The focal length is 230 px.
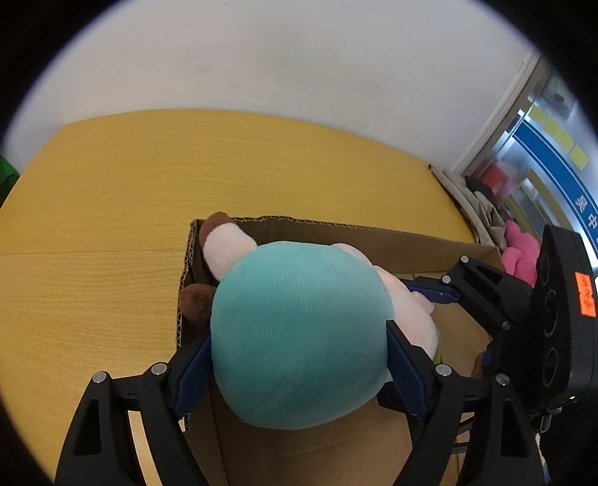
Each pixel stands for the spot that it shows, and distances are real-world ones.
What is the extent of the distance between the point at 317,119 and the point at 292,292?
569 mm

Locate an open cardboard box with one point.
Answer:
(336, 226)

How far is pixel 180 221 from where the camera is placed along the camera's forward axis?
0.216 m

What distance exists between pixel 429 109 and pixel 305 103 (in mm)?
388

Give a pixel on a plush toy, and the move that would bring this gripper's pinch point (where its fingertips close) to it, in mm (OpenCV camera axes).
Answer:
[295,299], offset (-1, -20, -47)

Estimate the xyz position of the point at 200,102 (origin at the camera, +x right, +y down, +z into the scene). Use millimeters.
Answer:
(-229, -358, 404)

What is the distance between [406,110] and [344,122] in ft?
0.659

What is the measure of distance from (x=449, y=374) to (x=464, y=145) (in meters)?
0.949

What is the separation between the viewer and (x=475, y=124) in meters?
0.547

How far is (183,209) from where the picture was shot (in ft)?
0.739

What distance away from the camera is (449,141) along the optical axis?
620 millimetres

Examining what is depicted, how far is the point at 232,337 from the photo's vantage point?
3.25 inches

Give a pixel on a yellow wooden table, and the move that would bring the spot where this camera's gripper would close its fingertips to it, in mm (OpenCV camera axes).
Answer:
(112, 187), offset (-232, -123, 74)

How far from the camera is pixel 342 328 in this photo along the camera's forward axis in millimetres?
84

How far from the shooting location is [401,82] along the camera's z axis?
43.1 cm

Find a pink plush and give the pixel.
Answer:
(520, 254)

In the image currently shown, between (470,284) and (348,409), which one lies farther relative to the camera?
(470,284)

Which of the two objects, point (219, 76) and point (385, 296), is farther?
point (219, 76)

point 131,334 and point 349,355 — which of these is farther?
point 131,334

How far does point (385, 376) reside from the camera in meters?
0.094

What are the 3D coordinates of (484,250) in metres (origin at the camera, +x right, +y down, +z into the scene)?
(0.298, -0.013, 0.283)
